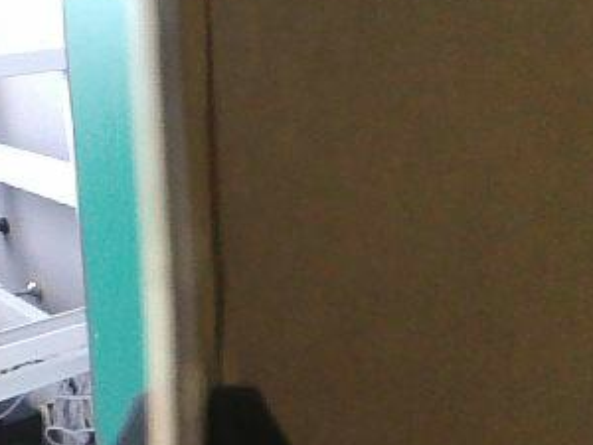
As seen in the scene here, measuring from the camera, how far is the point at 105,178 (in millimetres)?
522

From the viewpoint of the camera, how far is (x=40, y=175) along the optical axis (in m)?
2.177

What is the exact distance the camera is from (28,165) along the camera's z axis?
87.17 inches

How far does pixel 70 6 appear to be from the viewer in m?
0.512

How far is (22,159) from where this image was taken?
88.40 inches

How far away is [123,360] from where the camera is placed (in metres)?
0.551

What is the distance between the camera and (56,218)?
238.8 centimetres

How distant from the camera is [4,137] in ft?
8.034

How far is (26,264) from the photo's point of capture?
8.507 ft
